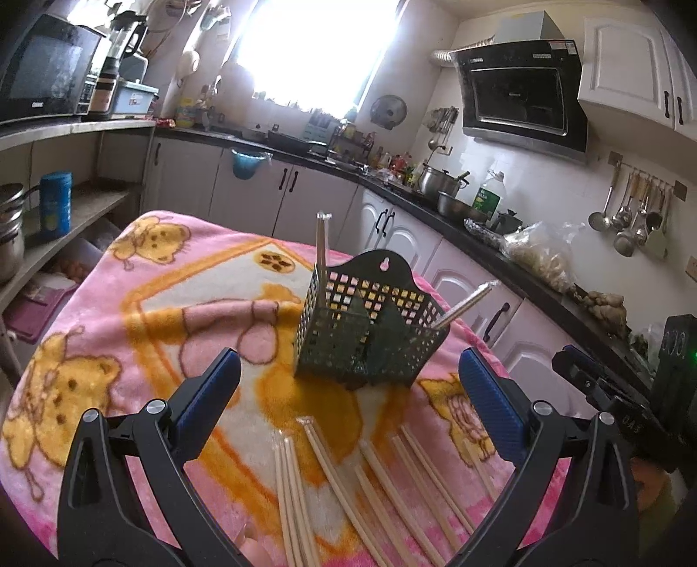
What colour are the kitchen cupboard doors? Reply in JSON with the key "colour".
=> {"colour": "white"}
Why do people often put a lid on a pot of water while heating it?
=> A lid keeps the heat in, so the water boils sooner.
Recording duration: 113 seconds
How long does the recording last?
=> The recording lasts 113 seconds.
In three-dimensional space, how far apart are the dark green perforated utensil holder at <370, 332> and the pink bear blanket at <131, 314> (cm)? Reply in plain English.
=> A straight line from the dark green perforated utensil holder at <370, 332> to the pink bear blanket at <131, 314> would be 30.8 centimetres long.
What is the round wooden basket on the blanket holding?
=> The basket isn't round or wooden; it's a dark plastic one with flat sides, and it's holding a few chopsticks.
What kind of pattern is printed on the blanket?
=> Cartoon bears
